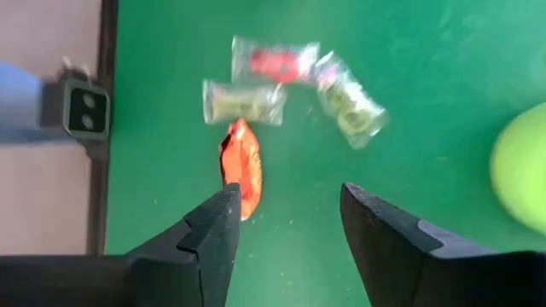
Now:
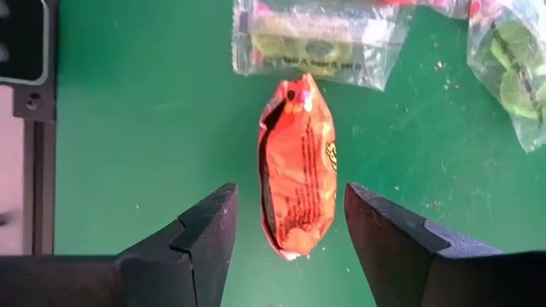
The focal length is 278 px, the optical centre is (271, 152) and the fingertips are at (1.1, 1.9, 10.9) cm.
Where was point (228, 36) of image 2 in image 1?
[201, 105]
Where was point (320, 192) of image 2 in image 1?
[251, 179]
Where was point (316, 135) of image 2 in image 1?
[246, 150]
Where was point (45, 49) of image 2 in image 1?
[107, 118]
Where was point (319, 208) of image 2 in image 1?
[252, 188]
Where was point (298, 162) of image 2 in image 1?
[238, 165]
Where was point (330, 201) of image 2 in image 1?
[257, 184]
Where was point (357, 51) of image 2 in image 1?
[265, 106]
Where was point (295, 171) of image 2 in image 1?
[237, 170]
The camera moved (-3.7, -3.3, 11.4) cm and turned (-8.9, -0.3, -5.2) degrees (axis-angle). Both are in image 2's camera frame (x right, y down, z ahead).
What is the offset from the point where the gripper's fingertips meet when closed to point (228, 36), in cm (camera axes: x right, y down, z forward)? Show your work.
Match in image 1: (201, 105)
Lens distortion: small, but the shift is too small to rely on once the turn is undone
Depth by eye ≈ 13.2 cm
Right of the camera = (x - centre x) * depth / focal length = (228 - 271) * 13.2 / 278 = -2.0 cm
Down from the camera = (y - centre y) * depth / focal length = (36 - 152) * 13.2 / 278 = -5.5 cm
From the fingertips = (right, down, depth) - fingertips = (-2.0, -5.5, 13.2) - (1.1, 1.9, 10.9) = (-3.1, -7.4, 2.3) cm
Would the fingertips close on that exact spot? no
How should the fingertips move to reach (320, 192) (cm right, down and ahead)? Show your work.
Match in image 1: (251, 179)
Lens distortion: small
With the camera's turn undone = (251, 179) rotated by (8.9, 0.3, 5.2) degrees = (252, 134)
Disparity in x = 252 - 320 = -68 px
Pixels from centre = 252 - 271 = -19 px
Depth = (focal length * move right - pixels from centre * move ahead) / disparity = (278 * (-3.7) - (-19) * 11.4) / (-68) = (-1028.6 - (-216.6)) / (-68) = -812 / (-68) = 11.9 cm
Right of the camera = (x - centre x) * depth / focal length = (320 - 271) * 11.9 / 278 = 2.1 cm
Down from the camera = (y - centre y) * depth / focal length = (192 - 152) * 11.9 / 278 = 1.7 cm
From the fingertips = (right, down, depth) - fingertips = (2.1, 1.7, 11.9) - (1.1, 1.9, 10.9) = (1.0, -0.2, 1.0) cm
Would the fingertips close on that exact spot? maybe
